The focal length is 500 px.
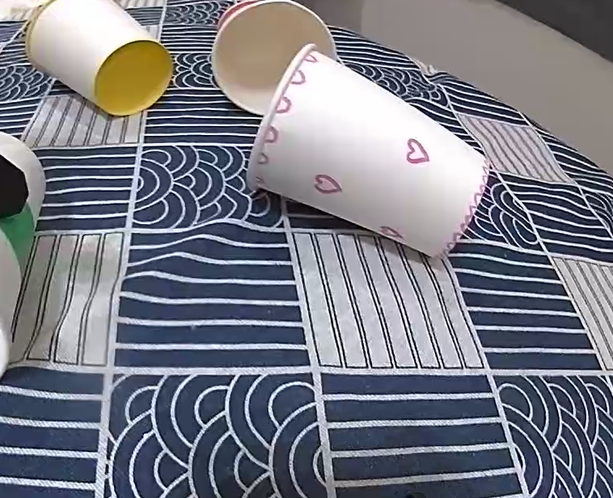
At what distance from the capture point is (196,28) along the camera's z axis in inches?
16.73

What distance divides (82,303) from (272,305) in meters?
0.075

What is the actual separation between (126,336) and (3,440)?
0.195 feet

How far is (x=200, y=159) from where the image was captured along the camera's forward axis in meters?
0.263

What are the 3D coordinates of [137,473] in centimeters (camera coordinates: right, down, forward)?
(-5.1, 6.9, 13.6)

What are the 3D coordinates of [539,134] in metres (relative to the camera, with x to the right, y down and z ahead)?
(0.194, -0.102, 0.374)

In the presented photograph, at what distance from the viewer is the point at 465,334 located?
0.204m

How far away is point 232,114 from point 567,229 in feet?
0.721

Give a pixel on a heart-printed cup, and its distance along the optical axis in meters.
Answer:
(370, 174), 0.197 meters

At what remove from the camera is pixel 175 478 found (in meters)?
0.137

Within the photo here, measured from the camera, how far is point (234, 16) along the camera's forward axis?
0.265m

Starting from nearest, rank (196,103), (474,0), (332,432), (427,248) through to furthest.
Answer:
1. (332,432)
2. (427,248)
3. (196,103)
4. (474,0)

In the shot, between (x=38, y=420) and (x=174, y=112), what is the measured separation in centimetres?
21.4

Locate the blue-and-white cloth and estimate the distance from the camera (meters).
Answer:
[217, 457], 0.146 meters

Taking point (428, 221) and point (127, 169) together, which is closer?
point (428, 221)

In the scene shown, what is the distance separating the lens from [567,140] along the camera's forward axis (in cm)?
88.0

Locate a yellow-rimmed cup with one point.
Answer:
(103,61)

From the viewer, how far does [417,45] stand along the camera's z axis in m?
1.018

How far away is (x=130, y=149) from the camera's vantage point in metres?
0.263

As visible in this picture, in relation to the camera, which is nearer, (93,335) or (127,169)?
(93,335)
